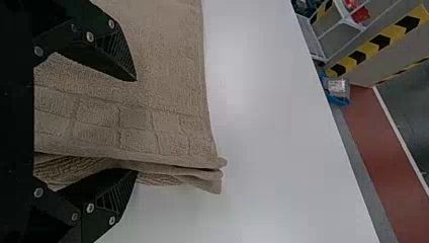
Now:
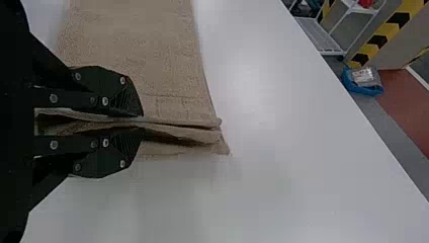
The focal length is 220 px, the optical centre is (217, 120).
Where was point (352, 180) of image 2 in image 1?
[315, 191]
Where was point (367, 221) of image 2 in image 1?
[319, 230]
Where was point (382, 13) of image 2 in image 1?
[368, 32]
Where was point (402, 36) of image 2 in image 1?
[378, 58]
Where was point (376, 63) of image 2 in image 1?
[351, 77]
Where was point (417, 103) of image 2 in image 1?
[372, 122]
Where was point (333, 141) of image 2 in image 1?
[306, 150]
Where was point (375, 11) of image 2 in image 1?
[363, 28]
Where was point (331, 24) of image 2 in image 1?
[322, 29]
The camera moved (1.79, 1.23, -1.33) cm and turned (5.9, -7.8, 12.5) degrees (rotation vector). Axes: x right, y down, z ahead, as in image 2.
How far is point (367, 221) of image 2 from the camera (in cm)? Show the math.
Match in image 1: (319, 230)
Lens distortion: small
With the camera's turn undone = (319, 230) rotated by (-5.9, 7.8, -12.5) degrees = (394, 239)
Parallax in x = 394 - 367 = 27 px
Pixels from centre = 394 - 217 = 177 px
Depth = (focal length × move right - pixels from centre × move ahead) / parallax = (220 × 1.79 - 177 × (-1.33)) / 27 = (393.8 - (-235.41)) / 27 = 629.21 / 27 = 23.3 cm
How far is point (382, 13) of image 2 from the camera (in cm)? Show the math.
Match in image 1: (368, 32)
Lens distortion: small
With the camera's turn undone = (368, 32) rotated by (-5.9, 7.8, -12.5) degrees = (386, 15)
Parallax in x = 386 - 382 = 4 px, too small to triangulate
Depth ≈ 172.5 cm
